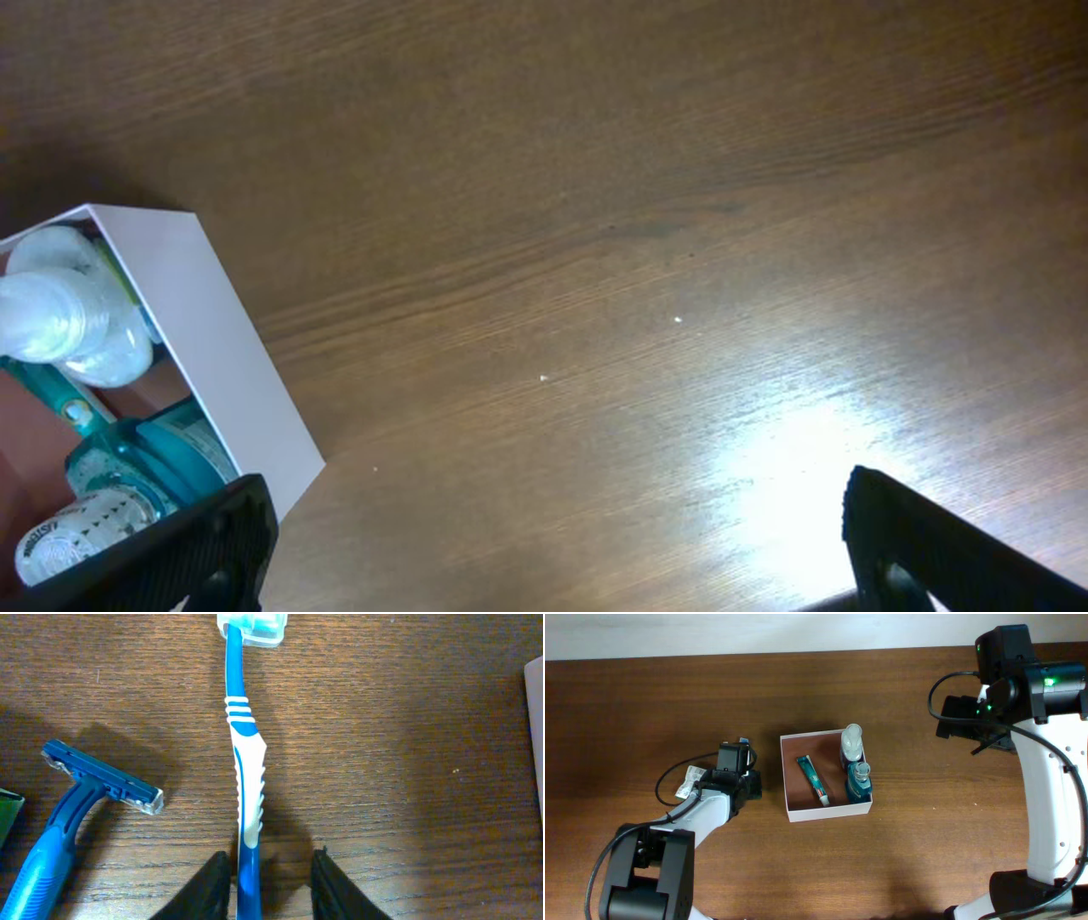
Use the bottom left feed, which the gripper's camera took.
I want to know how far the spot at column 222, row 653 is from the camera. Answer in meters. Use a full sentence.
The distance from the camera to the spot at column 222, row 653 is 0.105 meters.
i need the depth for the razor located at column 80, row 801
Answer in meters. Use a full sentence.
Looking through the camera, the razor located at column 80, row 801 is about 0.086 meters away.
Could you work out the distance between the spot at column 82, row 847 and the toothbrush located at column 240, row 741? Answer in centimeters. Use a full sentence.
The spot at column 82, row 847 and the toothbrush located at column 240, row 741 sit about 7.1 centimeters from each other.
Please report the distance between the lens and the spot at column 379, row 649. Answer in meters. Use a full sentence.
Relative to the camera, the spot at column 379, row 649 sits at a depth of 0.106 meters.
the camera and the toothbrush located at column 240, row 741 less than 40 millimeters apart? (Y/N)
N
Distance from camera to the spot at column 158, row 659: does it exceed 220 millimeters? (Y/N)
N
